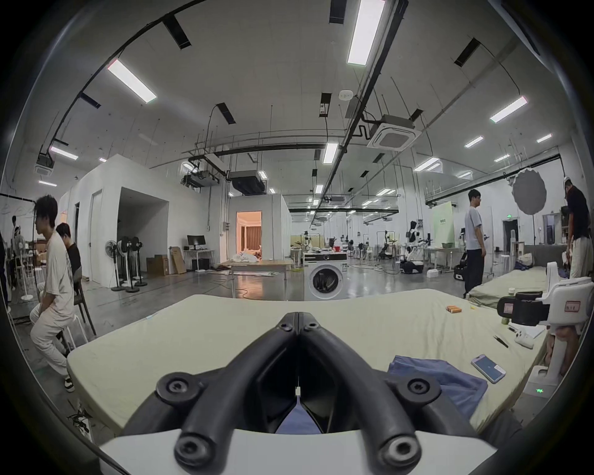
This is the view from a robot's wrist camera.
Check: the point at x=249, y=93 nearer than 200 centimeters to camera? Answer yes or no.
no
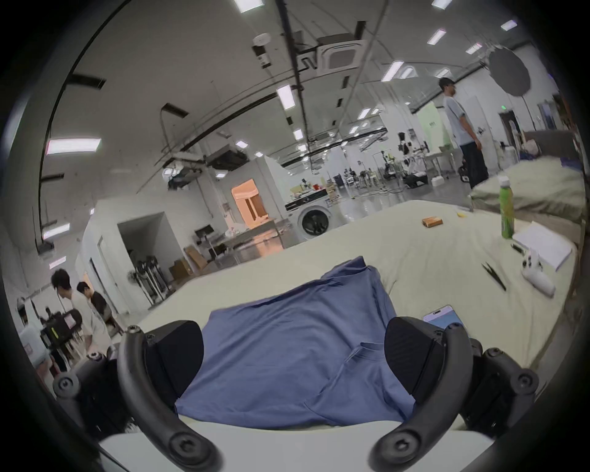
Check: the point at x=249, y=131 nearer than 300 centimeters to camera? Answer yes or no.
no
